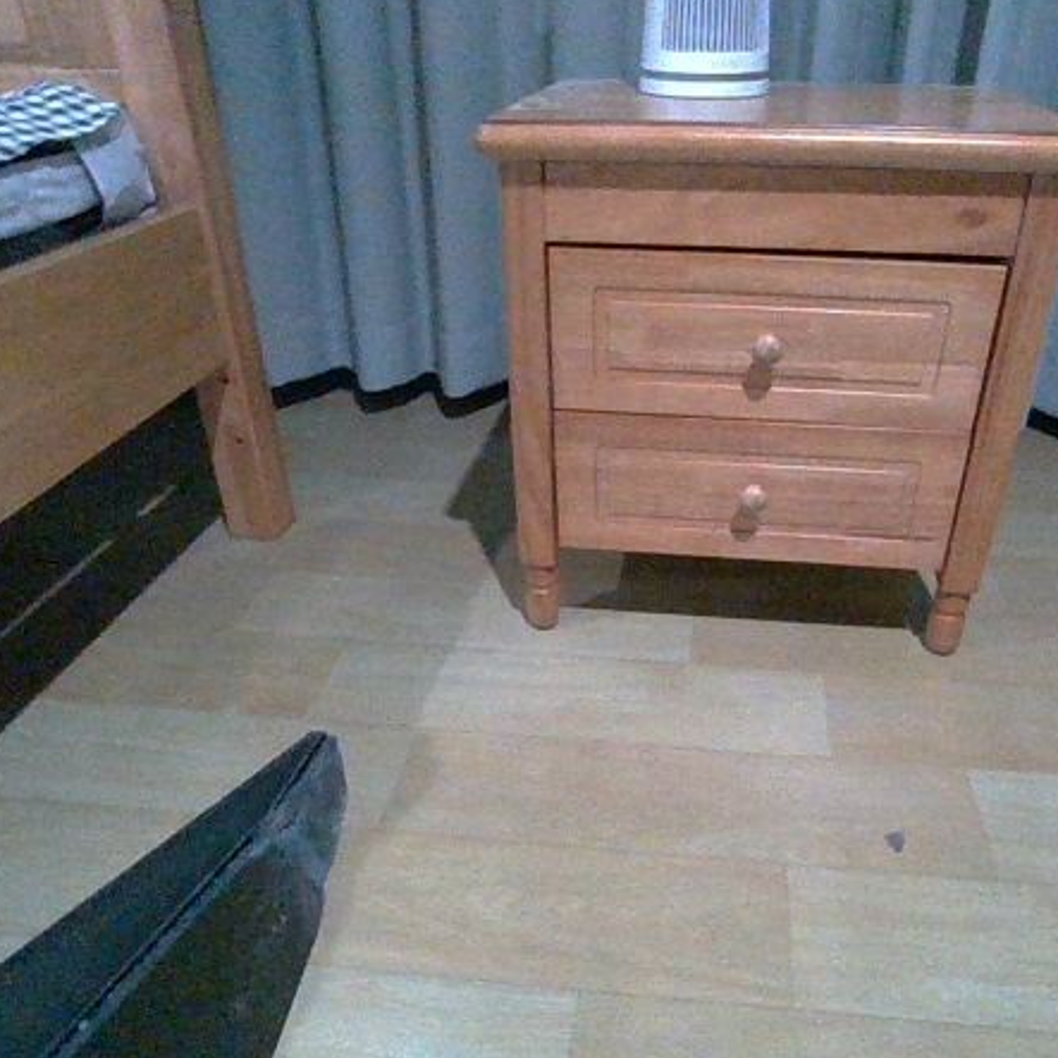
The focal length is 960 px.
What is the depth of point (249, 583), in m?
1.04
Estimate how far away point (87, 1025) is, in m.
0.06
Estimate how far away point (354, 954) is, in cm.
64.9
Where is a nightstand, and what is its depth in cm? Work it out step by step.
Location: (782, 297)
Edge pixels: (513, 342), (1030, 376)
Apparent size = √((1030 - 513)² + (376 - 342)²) = 518 px
Actual size ≈ 41.3 cm
Depth = focal length × actual size / apparent size = 960 × 41.3 / 518 = 76.5 cm
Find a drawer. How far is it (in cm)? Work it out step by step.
Location: (660, 333)
Edge pixels: (551, 329), (988, 348)
Apparent size = √((988 - 551)² + (348 - 329)²) = 437 px
Actual size ≈ 34.9 cm
Depth = focal length × actual size / apparent size = 960 × 34.9 / 437 = 76.7 cm
